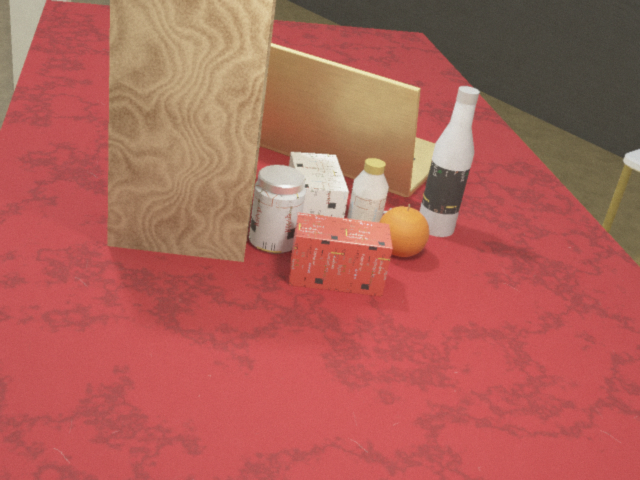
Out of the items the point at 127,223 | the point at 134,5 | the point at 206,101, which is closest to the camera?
the point at 134,5

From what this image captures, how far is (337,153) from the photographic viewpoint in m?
1.379

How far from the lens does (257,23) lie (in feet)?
3.146

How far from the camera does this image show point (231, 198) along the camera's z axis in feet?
3.534

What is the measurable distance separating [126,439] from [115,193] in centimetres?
37.5

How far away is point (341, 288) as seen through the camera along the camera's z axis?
3.594 feet

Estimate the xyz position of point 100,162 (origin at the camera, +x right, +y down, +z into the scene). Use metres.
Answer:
(-0.358, -0.126, 1.323)

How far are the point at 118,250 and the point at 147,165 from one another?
0.441 feet

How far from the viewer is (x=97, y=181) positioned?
4.156 ft

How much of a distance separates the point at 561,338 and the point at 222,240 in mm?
473

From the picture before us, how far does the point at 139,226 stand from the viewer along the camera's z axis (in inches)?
43.25

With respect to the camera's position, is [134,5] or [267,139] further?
[267,139]

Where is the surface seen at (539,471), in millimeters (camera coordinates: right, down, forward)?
(232, 245, 860)

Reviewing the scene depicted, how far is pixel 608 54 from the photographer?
3.694 meters

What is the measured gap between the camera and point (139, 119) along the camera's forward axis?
102.0 cm

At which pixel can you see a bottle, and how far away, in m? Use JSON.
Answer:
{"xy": [450, 167], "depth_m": 1.210}

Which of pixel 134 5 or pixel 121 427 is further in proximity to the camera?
pixel 134 5

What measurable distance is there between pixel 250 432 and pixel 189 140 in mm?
388
